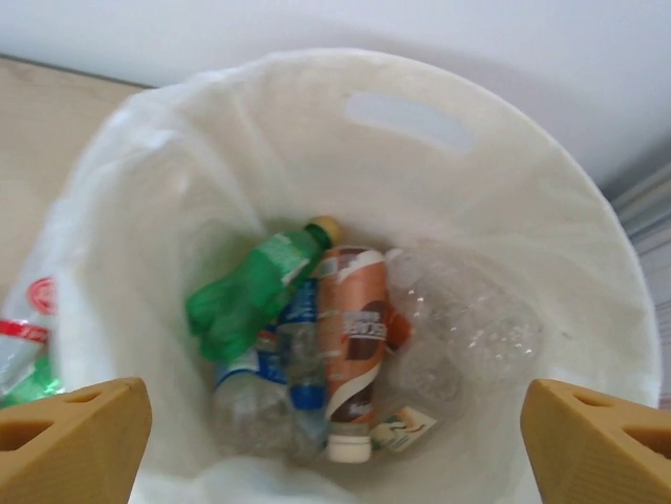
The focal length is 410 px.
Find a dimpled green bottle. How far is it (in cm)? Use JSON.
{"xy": [252, 299], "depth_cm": 30.5}
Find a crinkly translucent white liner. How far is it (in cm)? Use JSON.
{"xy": [126, 210], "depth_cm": 19.4}
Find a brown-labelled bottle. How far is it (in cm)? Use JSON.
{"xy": [351, 347], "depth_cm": 31.8}
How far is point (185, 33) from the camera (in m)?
0.507
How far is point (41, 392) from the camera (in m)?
0.353
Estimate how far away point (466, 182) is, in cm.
28.8
